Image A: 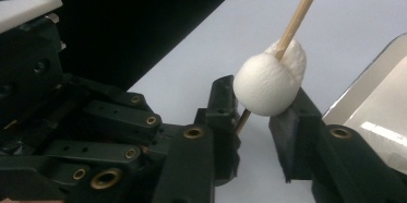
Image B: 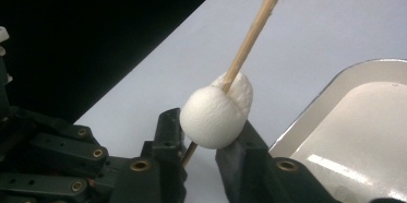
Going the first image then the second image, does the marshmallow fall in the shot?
yes
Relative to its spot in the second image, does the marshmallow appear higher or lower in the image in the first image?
higher
